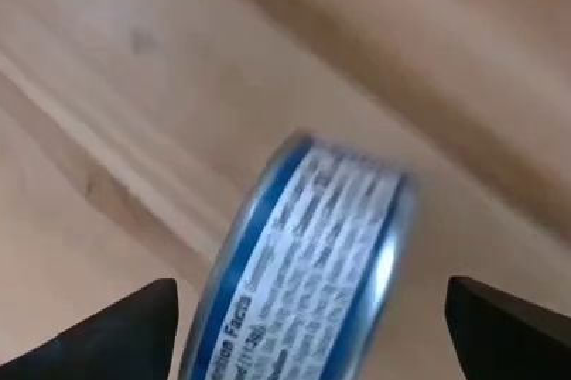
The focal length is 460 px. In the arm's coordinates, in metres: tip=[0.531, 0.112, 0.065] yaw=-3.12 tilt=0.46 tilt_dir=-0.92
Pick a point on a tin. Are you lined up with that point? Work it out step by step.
Tin: pixel (300, 295)
Spot straight below the gripper: (319, 296)
Error right in the picture ≈ -0.001 m
Error up in the picture ≈ 0.002 m
Picture right, in the arm's axes = (cos(yaw), sin(yaw)) = (cos(-3.12), sin(-3.12)) = (-1.000, -0.022)
Picture up, in the arm's axes = (-sin(yaw), cos(yaw)) = (0.022, -1.000)
Move = error right × picture right + error up × picture up = -0.001 × (-1.000, -0.022) + 0.002 × (0.022, -1.000) = (0.001, -0.002) m
Target = tip + move = (0.531, 0.112) + (0.001, -0.002) = (0.532, 0.110) m
Distance to move = √(0.001² + (-0.002)²) = 0.002 m
Lined up (within 0.02 m)? 0.002 < 0.02, so yes
